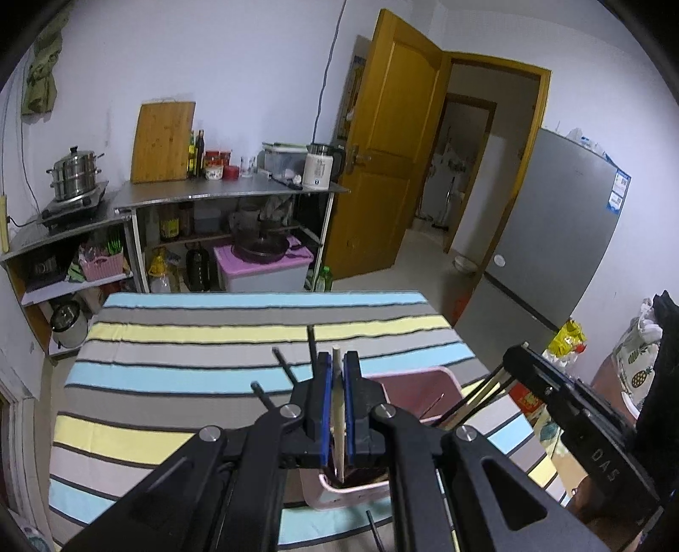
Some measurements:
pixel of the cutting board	<163, 142>
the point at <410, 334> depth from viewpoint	0.502 metres
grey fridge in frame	yes
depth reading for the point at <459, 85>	2.140 metres
